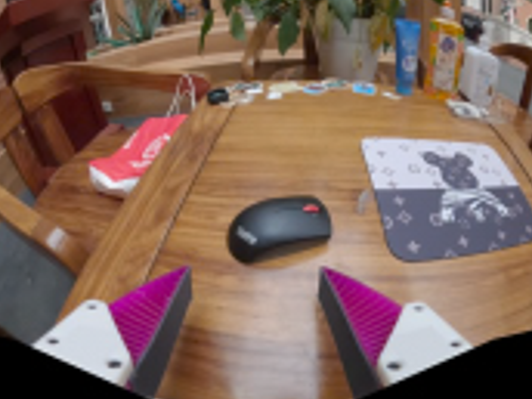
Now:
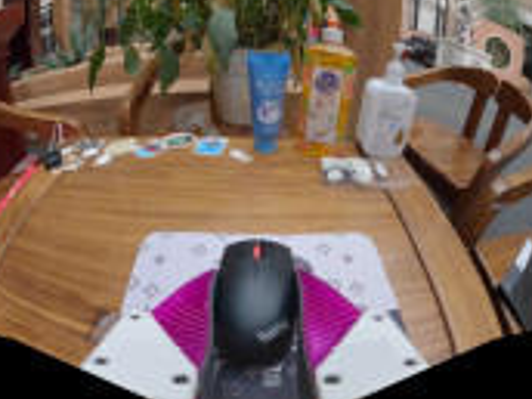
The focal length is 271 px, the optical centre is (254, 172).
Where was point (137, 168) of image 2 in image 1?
[315, 101]
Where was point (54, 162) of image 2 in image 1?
[221, 97]
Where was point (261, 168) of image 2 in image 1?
[409, 104]
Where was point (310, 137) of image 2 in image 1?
[437, 85]
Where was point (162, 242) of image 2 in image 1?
[375, 144]
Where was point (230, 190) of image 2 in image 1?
[399, 115]
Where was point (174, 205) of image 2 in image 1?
[366, 123]
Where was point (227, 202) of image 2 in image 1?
[402, 122]
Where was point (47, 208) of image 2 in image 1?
[240, 130]
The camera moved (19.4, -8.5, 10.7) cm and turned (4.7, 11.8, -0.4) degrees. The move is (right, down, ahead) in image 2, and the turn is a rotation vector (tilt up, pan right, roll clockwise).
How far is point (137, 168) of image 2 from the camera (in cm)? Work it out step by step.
In image 1: (315, 101)
Lens distortion: too large to triangulate
Depth by eye ≈ 39.8 cm
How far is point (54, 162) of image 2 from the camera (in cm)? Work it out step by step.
In image 1: (221, 97)
Lens distortion: too large to triangulate
Depth by eye ≈ 38.7 cm
